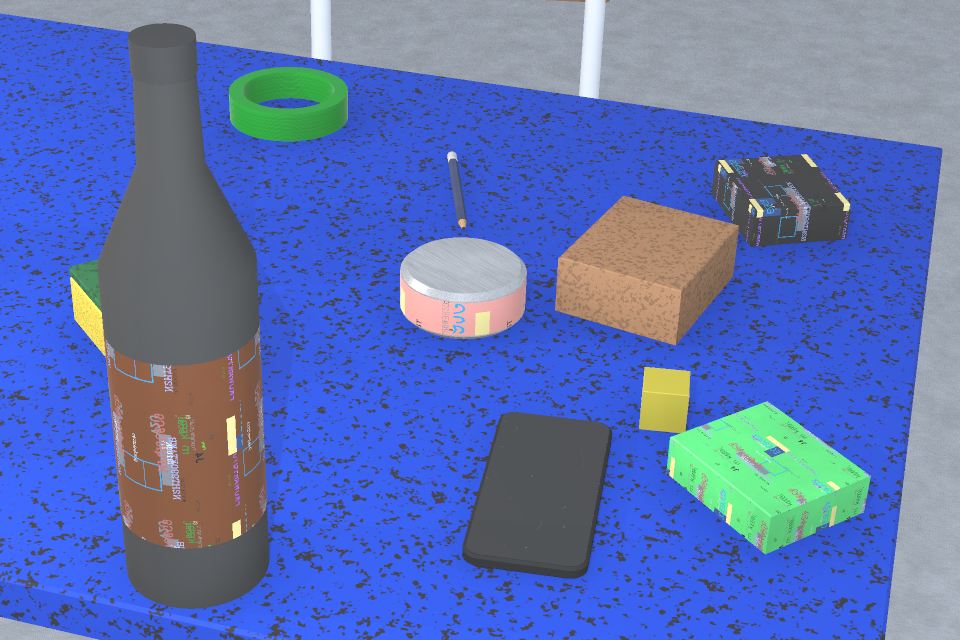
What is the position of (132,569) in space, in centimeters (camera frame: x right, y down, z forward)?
(-18.2, 13.1, 88.1)

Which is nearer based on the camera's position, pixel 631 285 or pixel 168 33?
pixel 168 33

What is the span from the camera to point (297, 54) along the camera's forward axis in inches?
154.90

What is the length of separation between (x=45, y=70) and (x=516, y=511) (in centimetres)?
74.2

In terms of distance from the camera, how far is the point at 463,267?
3.685 feet

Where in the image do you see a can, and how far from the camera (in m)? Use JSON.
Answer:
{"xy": [463, 288], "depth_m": 1.099}

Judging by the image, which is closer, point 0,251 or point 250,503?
point 250,503

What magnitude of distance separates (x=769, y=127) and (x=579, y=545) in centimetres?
60.8

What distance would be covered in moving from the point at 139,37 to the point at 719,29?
11.617 feet

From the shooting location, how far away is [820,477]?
0.945 meters

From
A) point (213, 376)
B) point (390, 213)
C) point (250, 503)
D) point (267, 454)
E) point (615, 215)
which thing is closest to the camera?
point (213, 376)

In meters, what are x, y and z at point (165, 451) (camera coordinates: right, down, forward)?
(-0.154, 0.064, 0.823)

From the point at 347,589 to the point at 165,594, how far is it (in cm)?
9.5

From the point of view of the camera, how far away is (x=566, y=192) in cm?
130.2

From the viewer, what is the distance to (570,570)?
35.45 inches

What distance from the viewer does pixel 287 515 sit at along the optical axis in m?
0.944

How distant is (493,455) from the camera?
98.6 cm

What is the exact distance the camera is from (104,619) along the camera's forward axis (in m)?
0.884
